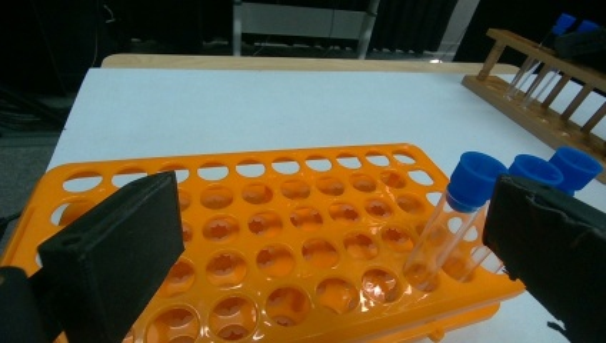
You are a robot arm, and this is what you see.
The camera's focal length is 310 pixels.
Input: Could you figure out which of the point at (x=390, y=255) and the point at (x=210, y=93) is farther away?
(A) the point at (x=210, y=93)
(B) the point at (x=390, y=255)
Output: (A) the point at (x=210, y=93)
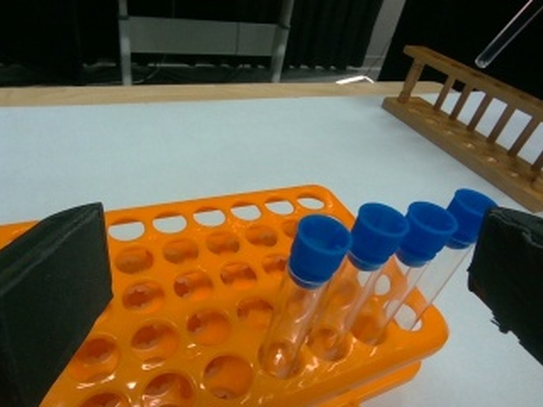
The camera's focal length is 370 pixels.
Input: Could you figure out which of the point at (x=97, y=267) and the point at (x=425, y=233) is farther away?
(A) the point at (x=97, y=267)
(B) the point at (x=425, y=233)
Output: (B) the point at (x=425, y=233)
